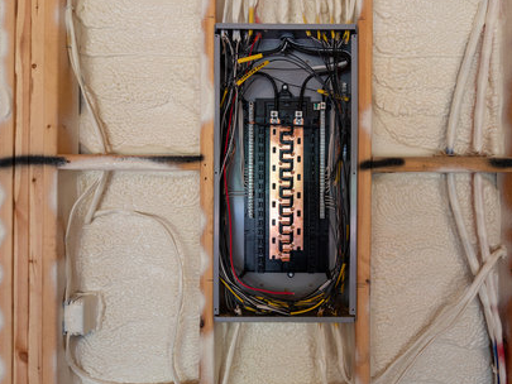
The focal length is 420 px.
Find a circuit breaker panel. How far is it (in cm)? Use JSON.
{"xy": [285, 173], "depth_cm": 108.0}
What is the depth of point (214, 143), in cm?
102.4
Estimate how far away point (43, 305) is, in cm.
103.0
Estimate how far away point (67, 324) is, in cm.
105.0
